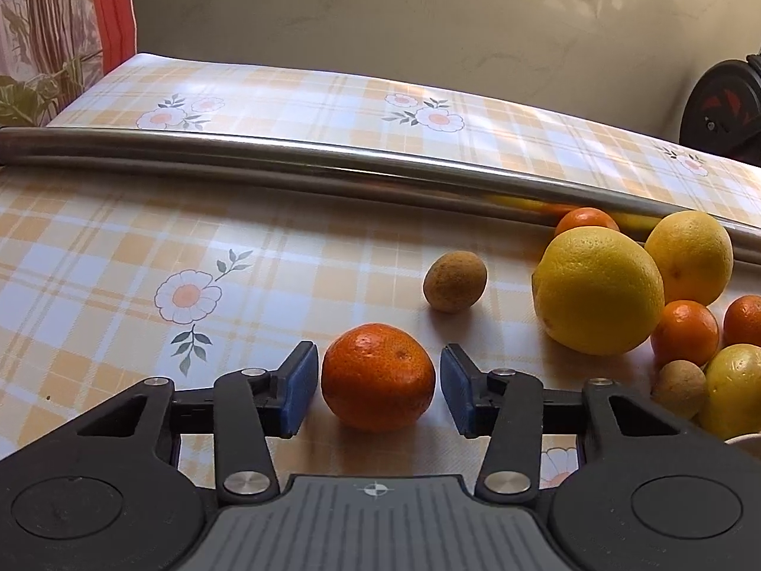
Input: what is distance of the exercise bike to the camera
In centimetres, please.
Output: That's 87.7 cm.
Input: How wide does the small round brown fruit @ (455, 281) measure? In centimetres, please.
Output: I'd put it at 3.0 cm.
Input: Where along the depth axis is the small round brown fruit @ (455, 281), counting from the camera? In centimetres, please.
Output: Estimated at 18.7 cm.
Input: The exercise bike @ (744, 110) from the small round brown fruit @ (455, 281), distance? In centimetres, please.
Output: approx 127.9 cm
